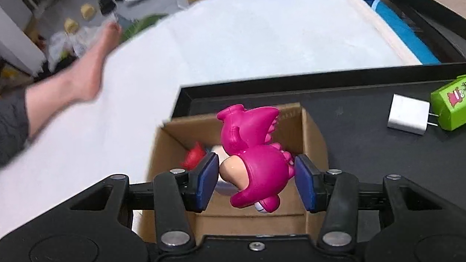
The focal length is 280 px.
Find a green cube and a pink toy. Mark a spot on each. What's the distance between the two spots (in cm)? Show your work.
Green cube: pixel (457, 102), depth ≈ 24.0 cm
Pink toy: pixel (246, 128), depth ≈ 14.1 cm
Difference across the image ≈ 22.2 cm
Depth difference = 24.0 - 14.1 = 9.9 cm
Distance = sqrt(difference across the image^2 + depth difference^2) = sqrt(22.2^2 + 9.9^2) = 24.3 cm
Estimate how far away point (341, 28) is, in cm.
40.1
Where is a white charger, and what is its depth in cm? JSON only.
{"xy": [408, 115], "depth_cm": 27.8}
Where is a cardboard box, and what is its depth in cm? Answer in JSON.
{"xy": [178, 137], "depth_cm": 28.7}
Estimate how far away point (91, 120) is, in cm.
45.7
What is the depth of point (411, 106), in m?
0.28
